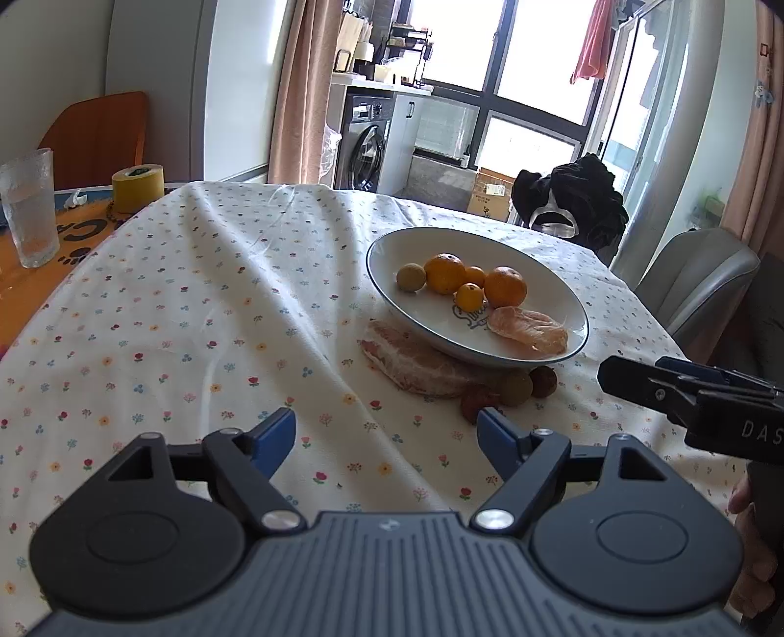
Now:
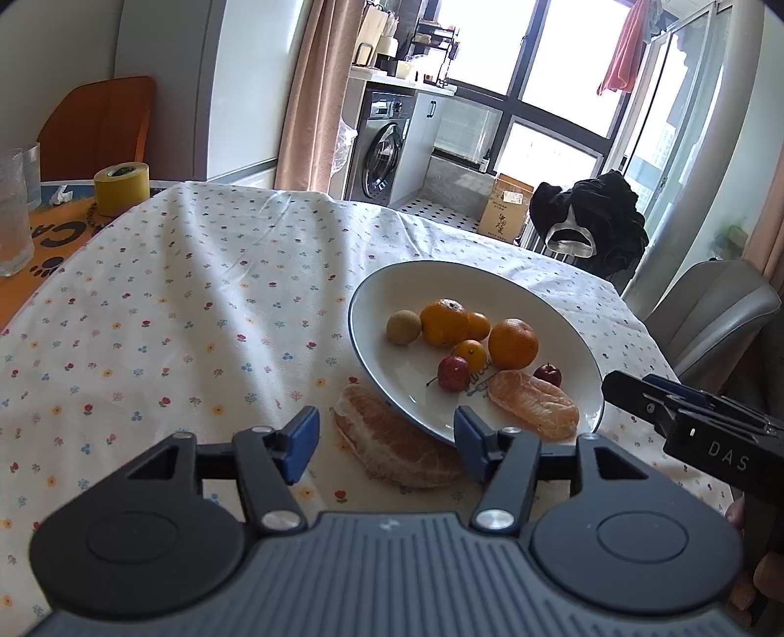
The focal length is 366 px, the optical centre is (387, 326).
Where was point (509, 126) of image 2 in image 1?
[487, 121]
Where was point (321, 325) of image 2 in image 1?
[339, 282]
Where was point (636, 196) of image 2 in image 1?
[613, 176]
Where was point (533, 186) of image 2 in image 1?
[513, 177]
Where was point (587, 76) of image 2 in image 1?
[560, 65]
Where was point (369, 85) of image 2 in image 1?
[349, 89]
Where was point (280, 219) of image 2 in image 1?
[288, 206]
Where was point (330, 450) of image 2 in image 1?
[362, 370]
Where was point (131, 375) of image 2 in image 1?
[177, 327]
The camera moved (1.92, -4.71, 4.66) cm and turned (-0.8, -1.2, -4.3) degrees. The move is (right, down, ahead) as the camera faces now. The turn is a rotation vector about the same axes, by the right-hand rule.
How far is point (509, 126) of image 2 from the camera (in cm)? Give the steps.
Match in image 1: (487, 121)
Lens distortion: too large to triangulate
Estimated depth ~ 235.2 cm
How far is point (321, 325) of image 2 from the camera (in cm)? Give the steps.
Match in image 1: (339, 282)
Lens distortion: small
With the camera's turn undone = (339, 282) rotated by (0.8, 1.2, 4.3) degrees = (350, 274)
Shift in y = 274 - 325 = -51 px
Pixels from centre = 274 - 326 = -52 px
Depth = (focal length * move down - pixels from centre * move ahead) / shift = (366 * (-4.71) - (-52) * 4.66) / (-51) = (-1723.86 - (-242.32)) / (-51) = -1481.54 / (-51) = 29.0 cm
